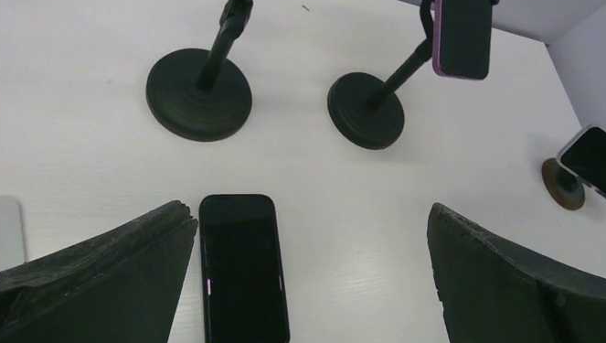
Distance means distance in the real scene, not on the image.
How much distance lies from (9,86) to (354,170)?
358 mm

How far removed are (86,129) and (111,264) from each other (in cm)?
33.4

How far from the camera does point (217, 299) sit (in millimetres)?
356

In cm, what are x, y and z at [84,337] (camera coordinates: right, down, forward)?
(-4.6, 3.5, 8.5)

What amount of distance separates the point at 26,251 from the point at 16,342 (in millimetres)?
314

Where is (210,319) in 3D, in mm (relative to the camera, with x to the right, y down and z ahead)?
(-79, 128, 348)

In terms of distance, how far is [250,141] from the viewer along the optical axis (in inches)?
17.49

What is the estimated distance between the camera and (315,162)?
0.467 m

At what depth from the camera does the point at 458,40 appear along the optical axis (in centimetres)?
34.4

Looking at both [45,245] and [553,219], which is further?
[553,219]

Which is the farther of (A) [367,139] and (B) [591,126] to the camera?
(B) [591,126]

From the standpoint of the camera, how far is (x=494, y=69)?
695mm

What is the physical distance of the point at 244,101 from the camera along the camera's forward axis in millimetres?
447

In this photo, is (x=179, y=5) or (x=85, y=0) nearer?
(x=85, y=0)

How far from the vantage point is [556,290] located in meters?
0.067

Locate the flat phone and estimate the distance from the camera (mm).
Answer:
(244, 277), 373 mm

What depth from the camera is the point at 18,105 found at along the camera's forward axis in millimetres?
367

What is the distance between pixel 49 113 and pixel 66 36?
9.3 cm
